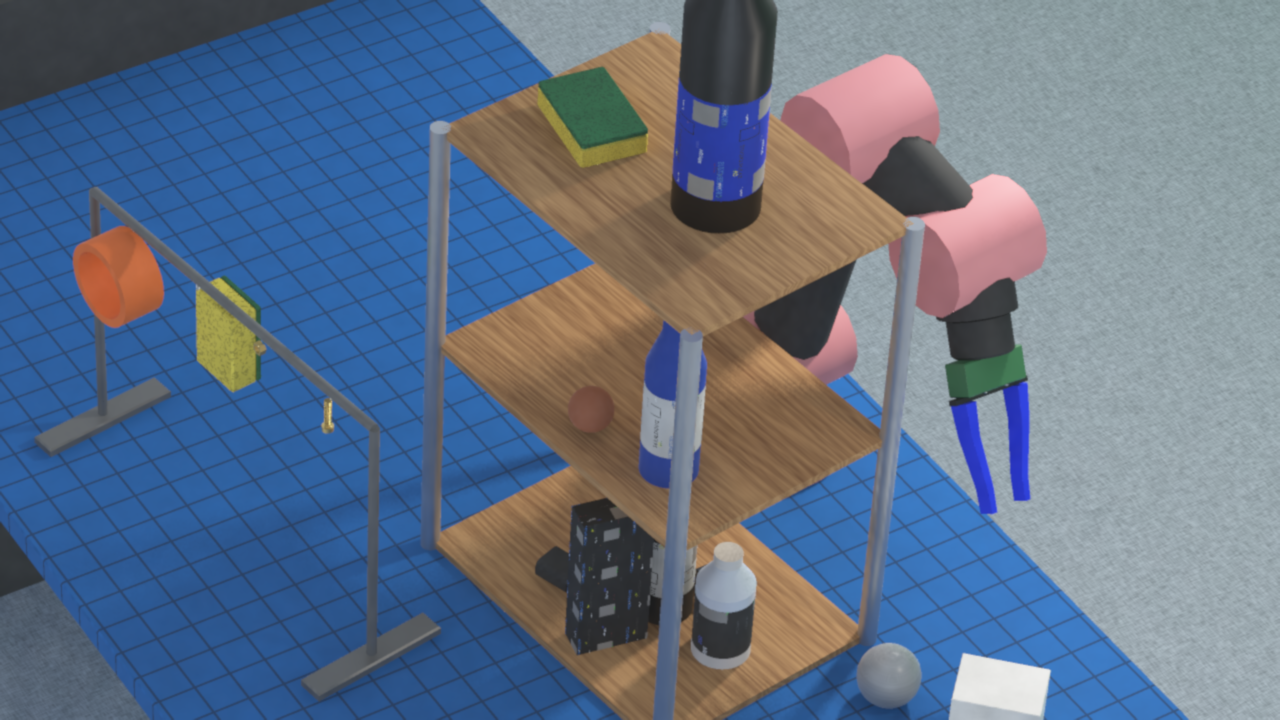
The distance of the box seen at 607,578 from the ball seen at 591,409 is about 0.2 meters.
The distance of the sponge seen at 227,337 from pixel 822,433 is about 0.6 meters.
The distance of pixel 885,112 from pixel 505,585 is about 0.7 meters.
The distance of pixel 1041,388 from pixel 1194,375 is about 0.2 meters.
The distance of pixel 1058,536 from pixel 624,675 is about 1.5 meters.
